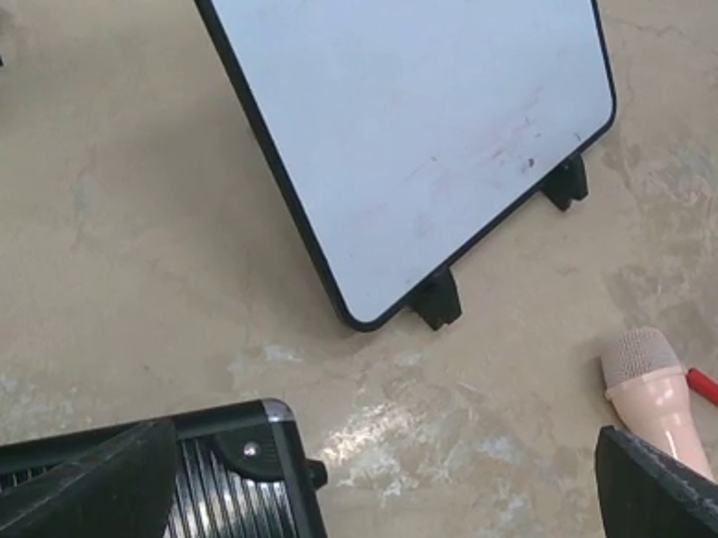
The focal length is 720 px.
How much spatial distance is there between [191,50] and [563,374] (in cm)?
30.8

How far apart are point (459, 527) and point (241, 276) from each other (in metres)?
0.179

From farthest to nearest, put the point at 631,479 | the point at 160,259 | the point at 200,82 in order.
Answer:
the point at 200,82 > the point at 160,259 > the point at 631,479

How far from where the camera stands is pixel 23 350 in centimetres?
34.8

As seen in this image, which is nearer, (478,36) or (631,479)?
(631,479)

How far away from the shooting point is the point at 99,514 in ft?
0.363

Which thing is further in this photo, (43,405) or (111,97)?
(111,97)

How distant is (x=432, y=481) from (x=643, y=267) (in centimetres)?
24.0

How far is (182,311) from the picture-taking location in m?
0.382

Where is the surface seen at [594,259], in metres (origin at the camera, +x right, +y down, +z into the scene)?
(0.165, -0.007, 0.494)

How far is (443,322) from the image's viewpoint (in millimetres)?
416

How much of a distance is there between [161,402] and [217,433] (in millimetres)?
74

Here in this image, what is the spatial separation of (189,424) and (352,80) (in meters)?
0.185

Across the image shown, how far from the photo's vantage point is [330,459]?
1.198 ft

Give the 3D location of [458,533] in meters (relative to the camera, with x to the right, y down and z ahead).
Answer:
(0.052, 0.138, 0.365)

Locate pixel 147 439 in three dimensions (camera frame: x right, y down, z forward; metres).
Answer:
(-0.038, 0.031, 0.132)

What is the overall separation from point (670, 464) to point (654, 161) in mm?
506

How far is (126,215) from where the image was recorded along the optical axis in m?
0.401

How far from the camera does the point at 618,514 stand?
0.407ft

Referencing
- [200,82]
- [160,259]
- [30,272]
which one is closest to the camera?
[30,272]

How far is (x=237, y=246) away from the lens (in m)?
0.412

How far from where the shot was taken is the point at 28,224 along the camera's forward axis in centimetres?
38.2
